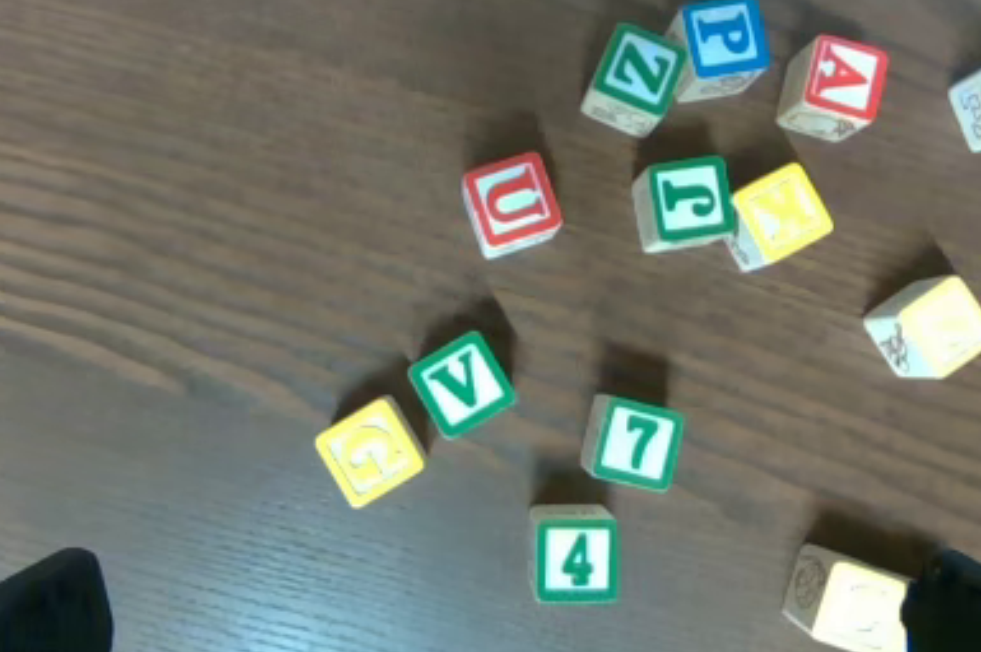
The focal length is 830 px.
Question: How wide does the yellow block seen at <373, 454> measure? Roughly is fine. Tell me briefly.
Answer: To grasp the yellow block seen at <373, 454>, the gripper must open about 3 centimeters.

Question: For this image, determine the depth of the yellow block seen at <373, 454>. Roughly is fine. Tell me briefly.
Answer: Measured from the camera, the yellow block seen at <373, 454> is 30 centimeters away.

